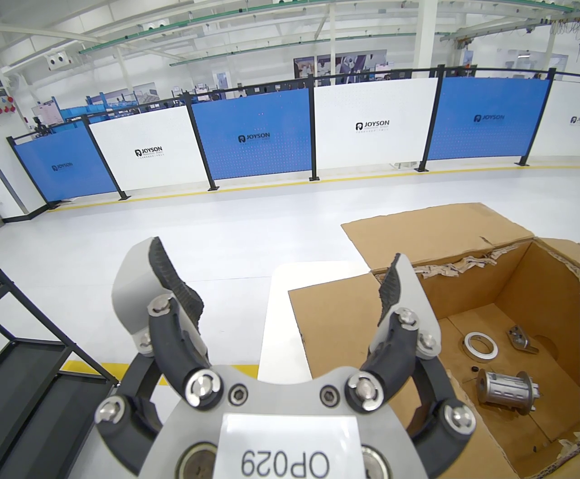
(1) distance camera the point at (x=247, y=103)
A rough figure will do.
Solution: 246 centimetres
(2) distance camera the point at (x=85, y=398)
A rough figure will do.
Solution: 92 centimetres
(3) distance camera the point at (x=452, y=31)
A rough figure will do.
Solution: 717 centimetres
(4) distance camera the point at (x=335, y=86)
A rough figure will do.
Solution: 232 centimetres
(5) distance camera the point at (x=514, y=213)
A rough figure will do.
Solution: 192 centimetres
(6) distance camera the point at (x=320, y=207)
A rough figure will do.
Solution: 233 centimetres
